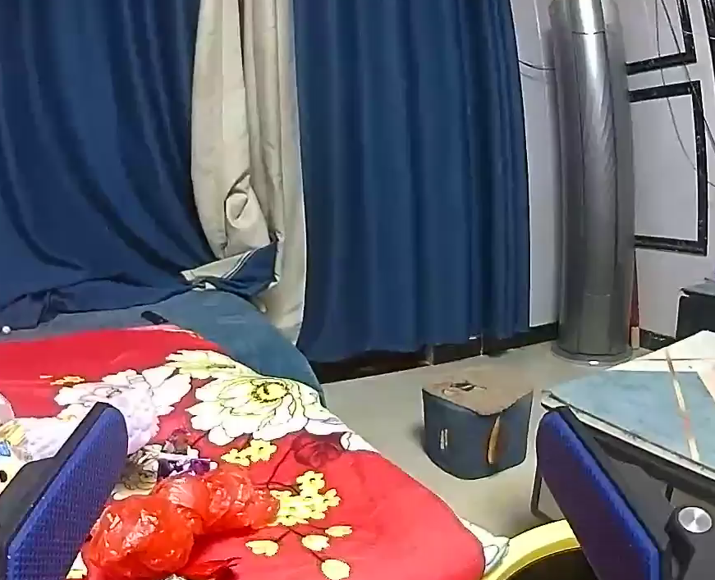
### Find the distance between the spot at pixel <689, 312> and the camera.
1.7 meters.

### Seen from the camera, which is farther off, the spot at pixel <410, 212> or the spot at pixel <247, 554>?
The spot at pixel <410, 212>.

### Quick check: how far is the spot at pixel <689, 312> from the spot at pixel <410, 212>?
1.2 meters.

